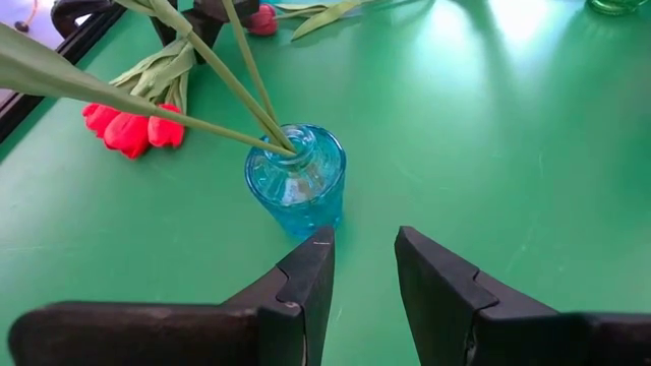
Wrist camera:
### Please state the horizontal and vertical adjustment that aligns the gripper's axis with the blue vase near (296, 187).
left: 0.032 m / down: 0.020 m

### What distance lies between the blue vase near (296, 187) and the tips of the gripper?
0.115 m

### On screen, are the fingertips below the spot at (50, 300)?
no

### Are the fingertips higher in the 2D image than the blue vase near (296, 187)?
no

